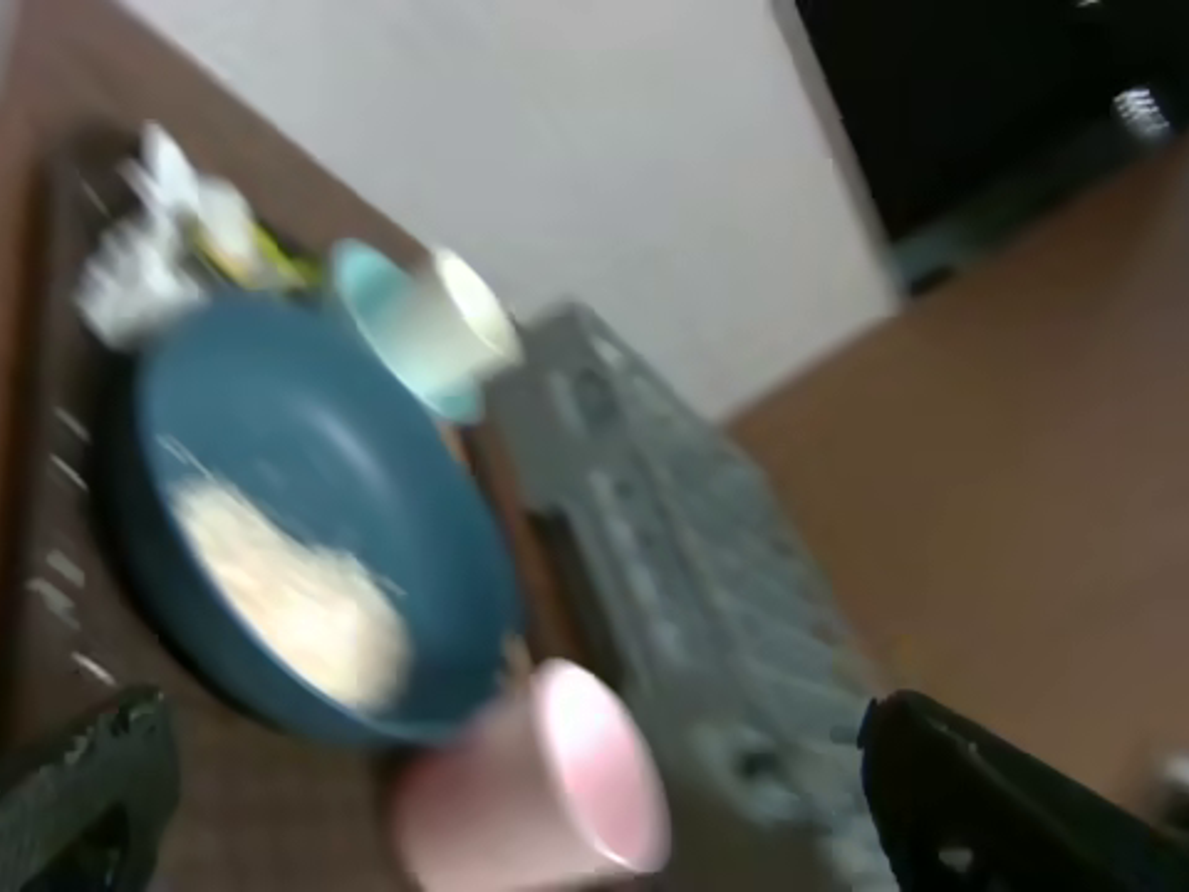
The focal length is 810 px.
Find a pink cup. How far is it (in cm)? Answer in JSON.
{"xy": [528, 808], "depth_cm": 27.4}
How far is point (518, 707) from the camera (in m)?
0.29
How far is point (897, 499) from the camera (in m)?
0.99
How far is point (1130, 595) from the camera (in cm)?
83.0
